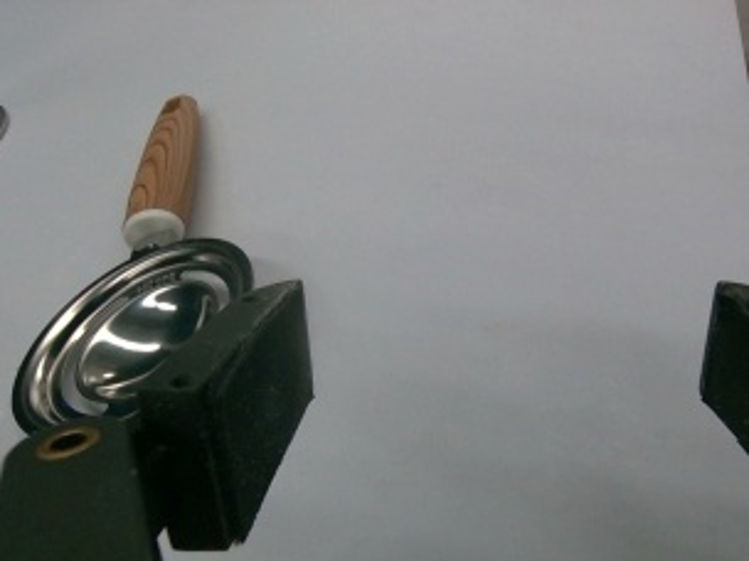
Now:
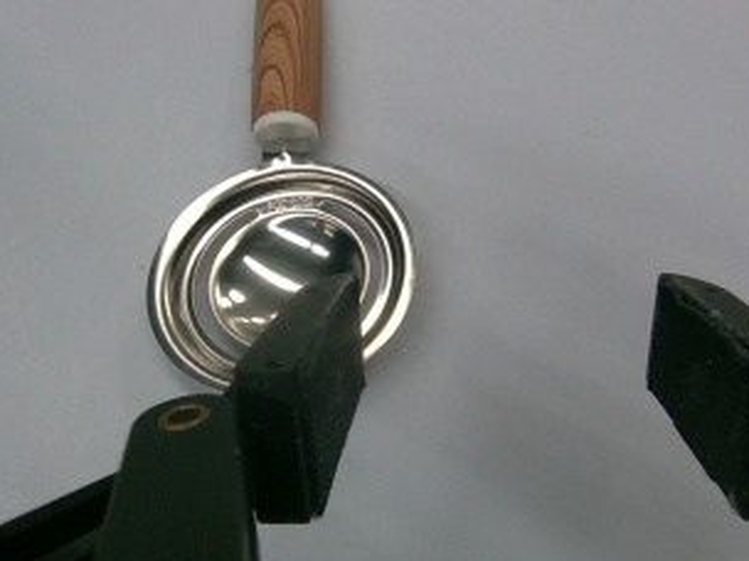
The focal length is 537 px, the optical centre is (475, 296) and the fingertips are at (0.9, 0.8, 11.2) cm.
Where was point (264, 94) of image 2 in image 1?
[133, 204]
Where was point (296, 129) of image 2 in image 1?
[162, 222]
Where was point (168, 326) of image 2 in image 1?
[38, 406]
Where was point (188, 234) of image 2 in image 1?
[63, 328]
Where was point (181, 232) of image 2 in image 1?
[55, 327]
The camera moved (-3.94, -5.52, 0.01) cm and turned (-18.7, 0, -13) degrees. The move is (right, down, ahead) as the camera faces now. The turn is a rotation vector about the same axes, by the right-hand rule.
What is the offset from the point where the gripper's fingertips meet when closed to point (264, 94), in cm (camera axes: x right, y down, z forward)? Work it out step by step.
In image 1: (133, 204)
Lens distortion: small
Without the rotation = (133, 204) rotated by (18.7, 0, 13) degrees = (138, -85)
Disparity in y = -85 - 94 = -179 px
Pixels from centre = -85 - 296 = -381 px
Depth = (focal length · move down - pixels from centre · move ahead) / disparity = (537 · (-5.52) - (-381) · 0.01) / (-179) = (-2964.24 - (-3.81)) / (-179) = -2960.43 / (-179) = 16.5 cm
Right of the camera = (x - centre x) · depth / focal length = (264 - 475) · 16.5 / 537 = -6.5 cm
Down from the camera = (y - centre y) · depth / focal length = (94 - 296) · 16.5 / 537 = -6.2 cm
Offset = (right, down, depth) - fingertips = (-6.5, -6.2, 16.5) - (0.9, 0.8, 11.2) = (-7.4, -7.0, 5.3) cm
Between the fingers? no
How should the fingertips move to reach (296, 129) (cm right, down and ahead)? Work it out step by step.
In image 1: (162, 222)
Lens distortion: small
Without the rotation = (162, 222) rotated by (18.7, 0, 13) degrees = (170, -53)
Disparity in y = -53 - 129 = -182 px
Pixels from centre = -53 - 296 = -349 px
Depth = (focal length · move down - pixels from centre · move ahead) / disparity = (537 · (-5.52) - (-349) · 0.01) / (-182) = (-2964.24 - (-3.49)) / (-182) = -2960.75 / (-182) = 16.3 cm
Right of the camera = (x - centre x) · depth / focal length = (296 - 475) · 16.3 / 537 = -5.4 cm
Down from the camera = (y - centre y) · depth / focal length = (129 - 296) · 16.3 / 537 = -5.1 cm
Offset = (right, down, depth) - fingertips = (-5.4, -5.1, 16.3) - (0.9, 0.8, 11.2) = (-6.3, -5.9, 5.1) cm
Between the fingers? no
